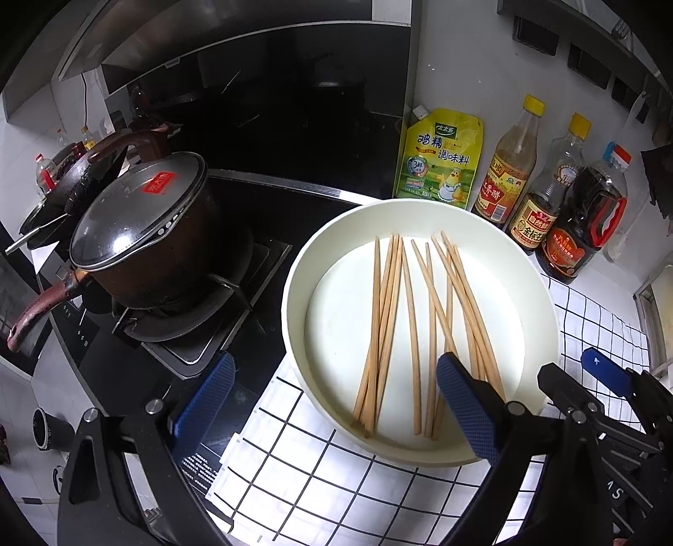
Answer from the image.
**How much farther than pixel [364, 466] is pixel [405, 290] from the camera (cm)? No need to be exact. Just the number.**
9

**What distance is pixel [184, 203] from the camera at (cm)? No need to be exact. Just the number.**
19

**Guess how far pixel [499, 157] is from the lens. In cm, please. No need to be exact. Just the number.**
28

**Next, the distance between pixel [500, 190] and pixel [364, 466]. In cm, please. No need to be exact. Just the number.**
39

**Length of the straight line joining pixel [184, 203] and pixel [397, 261] (cm)? No need to be exact. Just the number.**
24

**For this photo, is pixel [396, 346] or pixel [397, 261] closer to the camera?**
pixel [396, 346]

**Judging from the image, how far is pixel [396, 346] from pixel [499, 157] (cm)? No need to be exact. Just the number.**
29

